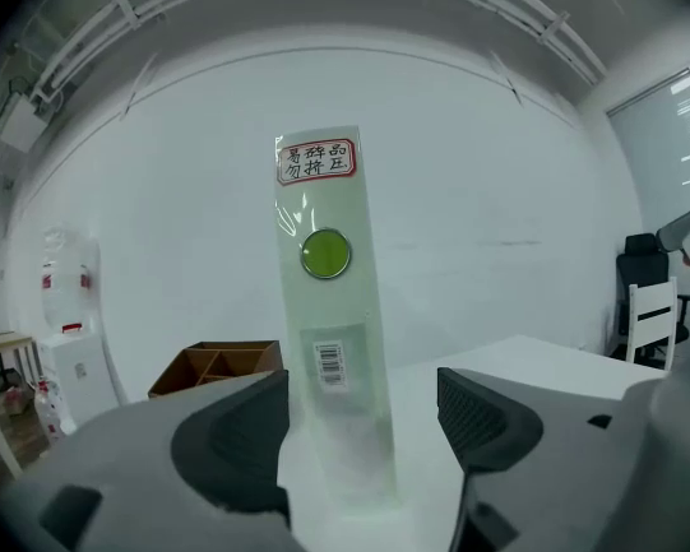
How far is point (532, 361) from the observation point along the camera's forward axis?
0.904 ft

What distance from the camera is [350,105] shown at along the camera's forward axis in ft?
2.030

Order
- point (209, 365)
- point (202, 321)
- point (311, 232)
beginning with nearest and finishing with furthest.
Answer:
point (311, 232), point (209, 365), point (202, 321)

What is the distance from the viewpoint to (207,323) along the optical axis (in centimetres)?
58.0

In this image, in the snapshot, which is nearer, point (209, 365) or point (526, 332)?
point (209, 365)

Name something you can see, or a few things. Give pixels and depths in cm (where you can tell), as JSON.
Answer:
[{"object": "brown divided box", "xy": [212, 367], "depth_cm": 27.5}, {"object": "flat pale-green pack", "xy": [332, 334]}]

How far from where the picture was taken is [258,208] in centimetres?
59.5

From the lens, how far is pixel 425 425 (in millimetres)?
212

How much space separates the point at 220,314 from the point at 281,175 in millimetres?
635

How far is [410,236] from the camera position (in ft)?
2.013

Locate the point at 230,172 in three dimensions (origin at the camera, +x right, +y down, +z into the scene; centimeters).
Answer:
(-41.3, -36.3, 59.3)

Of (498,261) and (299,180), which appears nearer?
(299,180)

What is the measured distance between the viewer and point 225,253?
23.15 inches

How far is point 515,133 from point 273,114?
3.917ft

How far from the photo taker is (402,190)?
617mm

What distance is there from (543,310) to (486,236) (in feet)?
1.668

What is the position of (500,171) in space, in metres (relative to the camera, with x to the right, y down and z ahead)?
(0.684, -0.479, 0.638)
